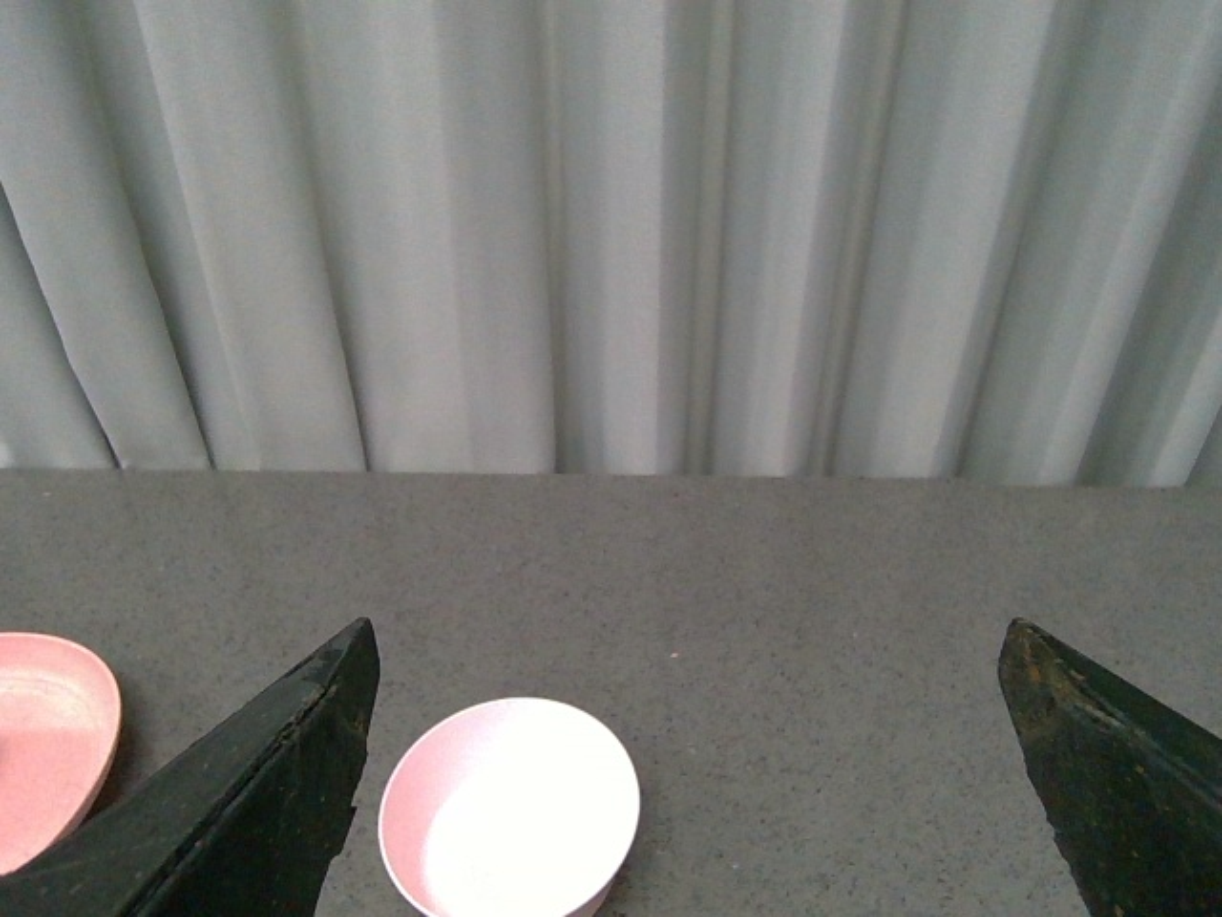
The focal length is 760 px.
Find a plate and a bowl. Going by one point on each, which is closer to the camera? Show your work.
Plate: pixel (58, 688), depth ≈ 47.1 cm
Bowl: pixel (510, 807), depth ≈ 41.2 cm
Compare the depths: 41.2 < 47.1
Closer to the camera: bowl
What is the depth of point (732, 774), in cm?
42.8
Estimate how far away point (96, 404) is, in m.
0.658
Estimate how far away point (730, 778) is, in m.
0.426
